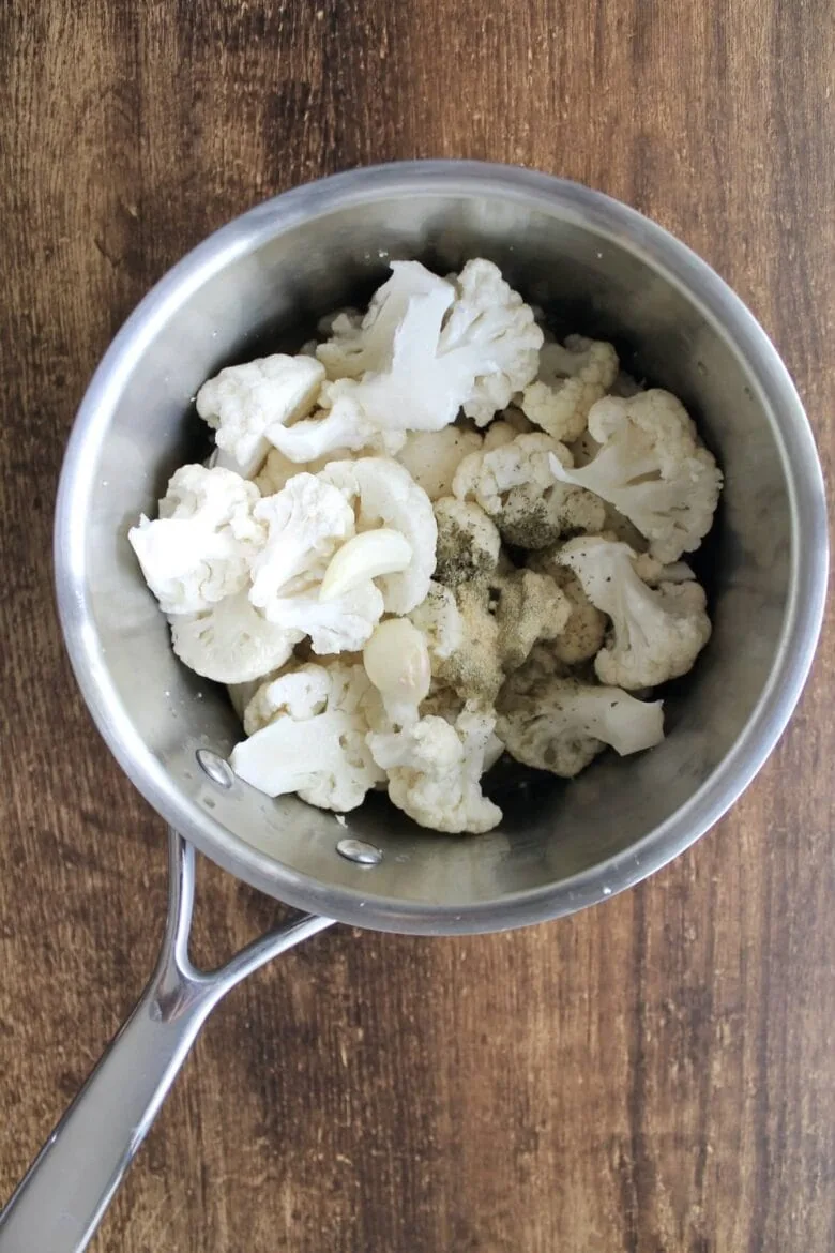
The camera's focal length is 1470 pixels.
1. Now find how far the white cauliflower near column 421, row 361 is from the pot interior near column 283, row 316. I need it in centimetres.
~4.4 centimeters
2. What's the camera depth reading for the peeled garlic clove near column 364, row 560? I need it in centimetres.
~38.0 centimeters
3. If I'm looking through this camera, how far away is the pot interior? I need it in centimetres.
~40.6 centimeters
4. What's the 3D distance the garlic clove near column 398, row 663 to point column 25, row 360? I need it in centimetres.
~14.7 centimeters
5. Guess how far the garlic clove near column 398, row 663 is from the lens. I need it in centimetres.
~38.6 centimeters
6. What is the distance between the camera and the white cauliflower near column 421, row 361? I need it in centimetres.
~38.9 centimeters
